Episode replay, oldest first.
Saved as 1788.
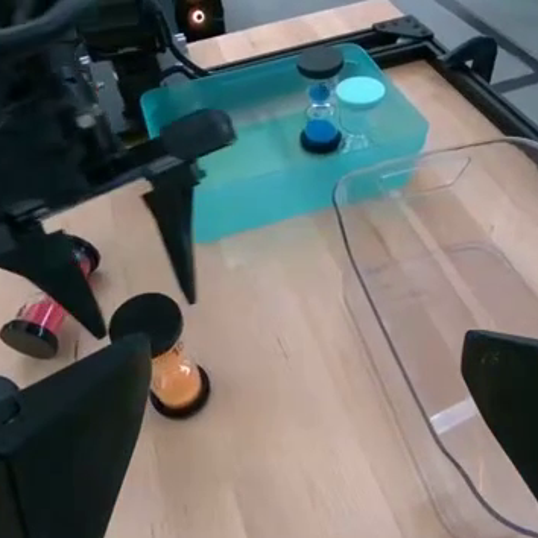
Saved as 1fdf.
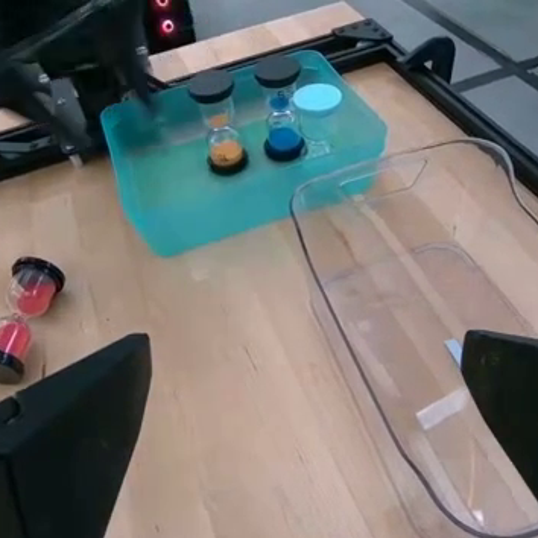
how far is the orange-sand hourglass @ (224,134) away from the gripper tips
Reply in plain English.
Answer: The orange-sand hourglass @ (224,134) is located 17.5 inches from the end effector's fingertips.
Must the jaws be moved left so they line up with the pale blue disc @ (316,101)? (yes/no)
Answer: No
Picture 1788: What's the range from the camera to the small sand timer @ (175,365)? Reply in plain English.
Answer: Measured from the camera, the small sand timer @ (175,365) is 13.2 inches away.
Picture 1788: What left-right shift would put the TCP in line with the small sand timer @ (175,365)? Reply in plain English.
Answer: The side offset from the fingertips to the small sand timer @ (175,365) works out to 2.9 inches left.
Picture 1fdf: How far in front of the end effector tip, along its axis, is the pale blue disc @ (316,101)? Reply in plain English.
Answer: The approach-axis offset between the TCP and the pale blue disc @ (316,101) is 14.8 inches.
